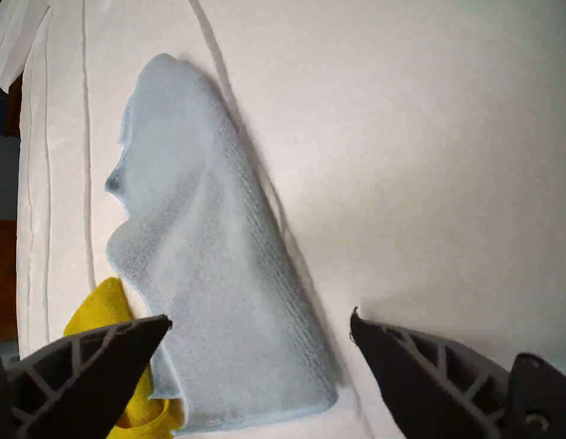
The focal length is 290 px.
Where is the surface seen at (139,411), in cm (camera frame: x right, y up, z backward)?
(-10.2, -13.8, -17.9)

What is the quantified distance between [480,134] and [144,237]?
212mm

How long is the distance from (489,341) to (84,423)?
137 millimetres

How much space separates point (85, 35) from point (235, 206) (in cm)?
61.7

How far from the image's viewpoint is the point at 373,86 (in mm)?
139

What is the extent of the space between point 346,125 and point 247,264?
8.9cm

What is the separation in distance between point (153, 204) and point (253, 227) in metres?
0.096

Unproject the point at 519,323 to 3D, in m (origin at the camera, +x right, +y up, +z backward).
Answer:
(0.090, -0.037, -0.098)

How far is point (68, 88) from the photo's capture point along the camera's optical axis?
0.527 m

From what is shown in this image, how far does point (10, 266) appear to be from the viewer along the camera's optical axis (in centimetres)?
122.5

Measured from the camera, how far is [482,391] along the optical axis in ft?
0.205

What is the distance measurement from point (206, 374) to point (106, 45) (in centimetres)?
50.4

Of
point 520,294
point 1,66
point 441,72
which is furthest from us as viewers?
point 1,66

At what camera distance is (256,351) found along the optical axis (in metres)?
0.155

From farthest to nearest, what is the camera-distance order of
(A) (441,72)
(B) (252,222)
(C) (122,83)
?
(C) (122,83)
(B) (252,222)
(A) (441,72)

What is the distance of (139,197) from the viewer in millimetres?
226

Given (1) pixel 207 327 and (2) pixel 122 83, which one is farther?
(2) pixel 122 83

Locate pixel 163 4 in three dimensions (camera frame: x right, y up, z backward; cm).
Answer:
(-13.1, 24.7, -29.8)

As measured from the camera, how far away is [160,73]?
21.8 cm

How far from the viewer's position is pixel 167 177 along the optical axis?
0.205 meters

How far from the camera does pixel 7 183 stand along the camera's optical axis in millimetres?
1711

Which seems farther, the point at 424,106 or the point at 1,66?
the point at 1,66
